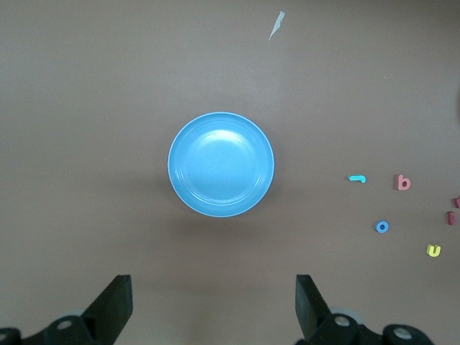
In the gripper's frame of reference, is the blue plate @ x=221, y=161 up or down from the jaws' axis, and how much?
up by 5.7 cm
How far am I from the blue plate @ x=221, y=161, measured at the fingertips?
38.2 cm
